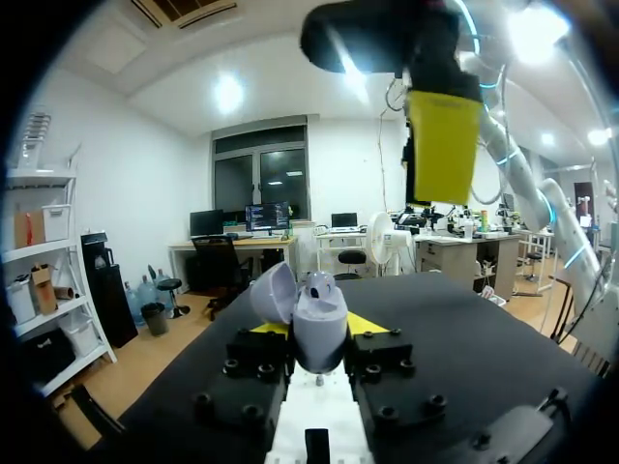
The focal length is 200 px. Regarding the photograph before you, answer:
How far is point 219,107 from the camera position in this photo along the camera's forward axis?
204.0 centimetres

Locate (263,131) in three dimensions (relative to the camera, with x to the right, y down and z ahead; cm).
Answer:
(-88.3, -167.4, 287.6)

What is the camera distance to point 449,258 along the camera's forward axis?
128.4cm

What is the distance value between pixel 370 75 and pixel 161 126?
106.55 inches

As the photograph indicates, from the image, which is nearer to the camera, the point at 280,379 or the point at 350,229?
the point at 280,379

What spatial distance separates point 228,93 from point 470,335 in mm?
2747

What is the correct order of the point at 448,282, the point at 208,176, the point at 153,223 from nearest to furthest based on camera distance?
the point at 448,282 < the point at 153,223 < the point at 208,176

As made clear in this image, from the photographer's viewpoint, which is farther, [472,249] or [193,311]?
[193,311]

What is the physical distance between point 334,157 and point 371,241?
195.9 centimetres

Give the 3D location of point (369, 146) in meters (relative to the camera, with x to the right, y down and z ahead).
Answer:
(0.749, -1.316, 2.710)

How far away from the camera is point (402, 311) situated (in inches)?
16.14

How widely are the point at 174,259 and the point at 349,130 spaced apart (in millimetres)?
3085

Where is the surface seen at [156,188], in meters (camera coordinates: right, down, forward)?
(-2.027, -0.604, 1.890)

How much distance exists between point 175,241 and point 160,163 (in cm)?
107.4

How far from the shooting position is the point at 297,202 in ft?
9.714

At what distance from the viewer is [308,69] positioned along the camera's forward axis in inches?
61.69

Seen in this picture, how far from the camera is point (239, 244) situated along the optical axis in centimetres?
207.2

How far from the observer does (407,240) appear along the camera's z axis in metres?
1.104

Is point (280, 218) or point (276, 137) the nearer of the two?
point (280, 218)

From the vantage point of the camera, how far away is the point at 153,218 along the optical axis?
186.7 centimetres

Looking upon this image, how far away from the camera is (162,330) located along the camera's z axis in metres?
1.312

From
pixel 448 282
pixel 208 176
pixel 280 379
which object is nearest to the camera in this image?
pixel 280 379

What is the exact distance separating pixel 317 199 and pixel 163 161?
2.250m
